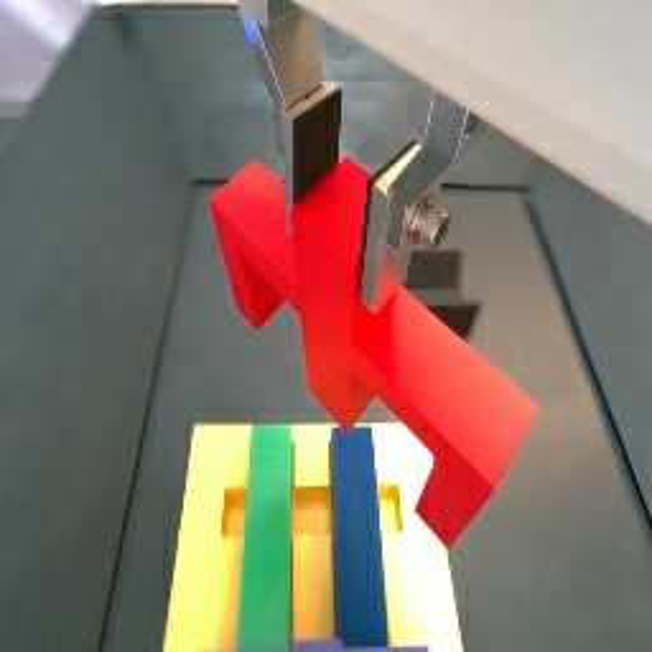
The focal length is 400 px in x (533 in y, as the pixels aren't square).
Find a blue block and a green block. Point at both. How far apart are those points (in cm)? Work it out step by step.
Blue block: pixel (360, 609), depth ≈ 29.2 cm
Green block: pixel (266, 597), depth ≈ 29.5 cm
Gap in the image plane ≈ 7.0 cm
Depth gap = 29.5 - 29.2 = 0.3 cm
Total distance = √(gap in the image plane² + depth gap²) = √(7.0² + 0.3²) = 7.0 cm
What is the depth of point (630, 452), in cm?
43.4
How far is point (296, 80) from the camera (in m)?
0.132
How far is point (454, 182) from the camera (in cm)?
65.7
